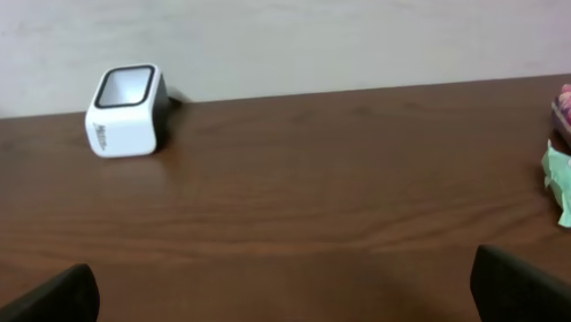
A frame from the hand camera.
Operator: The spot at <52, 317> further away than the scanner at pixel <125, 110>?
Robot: No.
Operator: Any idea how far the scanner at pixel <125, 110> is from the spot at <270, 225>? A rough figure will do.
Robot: ~24cm
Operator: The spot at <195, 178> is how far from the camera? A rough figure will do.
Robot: It's roughly 43cm from the lens.
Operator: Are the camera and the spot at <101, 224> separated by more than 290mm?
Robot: Yes.
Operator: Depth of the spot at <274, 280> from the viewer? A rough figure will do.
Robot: Depth: 30cm.
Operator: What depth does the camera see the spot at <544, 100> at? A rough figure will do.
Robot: The depth is 53cm.
